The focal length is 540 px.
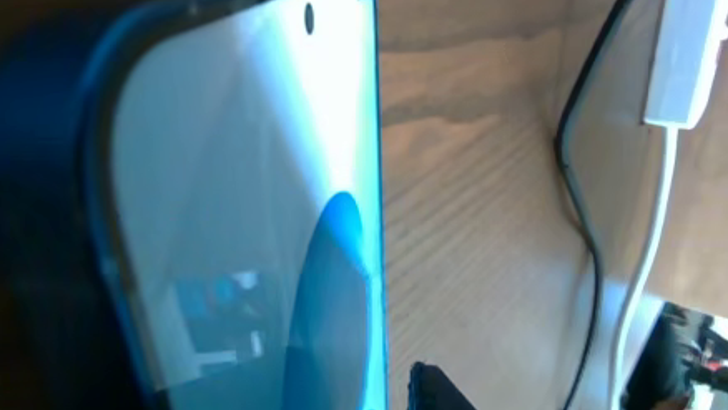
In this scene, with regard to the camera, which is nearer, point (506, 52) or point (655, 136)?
point (506, 52)

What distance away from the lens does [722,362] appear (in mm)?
2033

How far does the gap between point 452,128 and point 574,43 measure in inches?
3.61

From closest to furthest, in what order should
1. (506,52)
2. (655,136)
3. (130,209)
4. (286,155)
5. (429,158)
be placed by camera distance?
(130,209)
(286,155)
(429,158)
(506,52)
(655,136)

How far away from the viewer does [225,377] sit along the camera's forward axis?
0.066 meters

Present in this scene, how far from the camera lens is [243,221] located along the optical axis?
6.8cm

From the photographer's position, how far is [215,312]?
2.53 inches

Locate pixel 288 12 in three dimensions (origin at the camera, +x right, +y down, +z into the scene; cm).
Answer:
(-1.0, -2.6, 7.2)

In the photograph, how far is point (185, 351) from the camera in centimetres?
5.9

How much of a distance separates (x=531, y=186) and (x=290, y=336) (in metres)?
0.148

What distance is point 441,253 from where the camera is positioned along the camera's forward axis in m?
0.157

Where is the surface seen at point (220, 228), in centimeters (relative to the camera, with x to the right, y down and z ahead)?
(-1.7, 0.3, 6.4)

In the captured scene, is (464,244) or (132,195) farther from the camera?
(464,244)

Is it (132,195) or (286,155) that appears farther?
(286,155)

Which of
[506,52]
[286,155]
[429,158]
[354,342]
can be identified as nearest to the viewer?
[286,155]

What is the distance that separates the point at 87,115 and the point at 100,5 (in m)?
0.023

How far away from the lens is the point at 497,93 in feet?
0.530

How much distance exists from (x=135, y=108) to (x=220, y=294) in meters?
0.025

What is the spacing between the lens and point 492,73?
156mm

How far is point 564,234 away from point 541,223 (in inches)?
1.60

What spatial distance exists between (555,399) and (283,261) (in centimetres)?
31.8

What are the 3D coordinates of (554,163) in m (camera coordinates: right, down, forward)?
(0.077, -0.017, 0.223)

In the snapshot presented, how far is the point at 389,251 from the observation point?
5.23 inches
